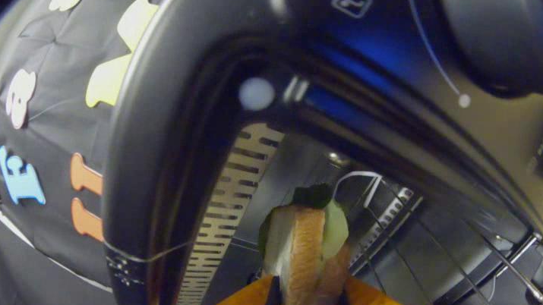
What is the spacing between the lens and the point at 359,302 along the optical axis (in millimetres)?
86

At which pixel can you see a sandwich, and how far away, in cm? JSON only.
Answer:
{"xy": [307, 260], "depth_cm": 9.9}

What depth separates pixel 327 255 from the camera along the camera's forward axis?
101 mm

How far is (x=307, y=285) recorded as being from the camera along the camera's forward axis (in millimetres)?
96

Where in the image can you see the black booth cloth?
(43, 153)

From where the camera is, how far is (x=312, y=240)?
0.333 feet

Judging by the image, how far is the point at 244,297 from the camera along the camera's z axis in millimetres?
102

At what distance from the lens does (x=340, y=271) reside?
9.9 cm

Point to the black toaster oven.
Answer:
[210,33]

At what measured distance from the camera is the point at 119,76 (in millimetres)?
495
